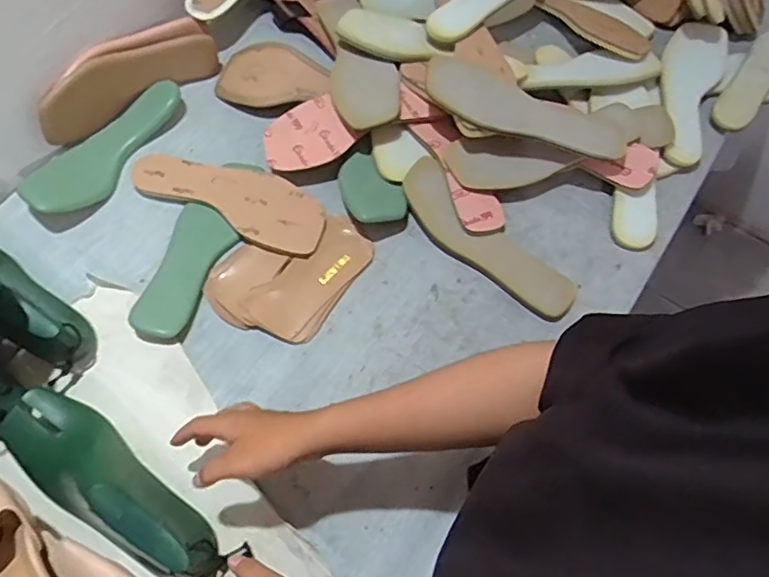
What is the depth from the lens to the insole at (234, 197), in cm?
72.2
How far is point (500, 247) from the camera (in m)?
0.70
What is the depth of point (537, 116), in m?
0.70
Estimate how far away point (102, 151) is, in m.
0.72
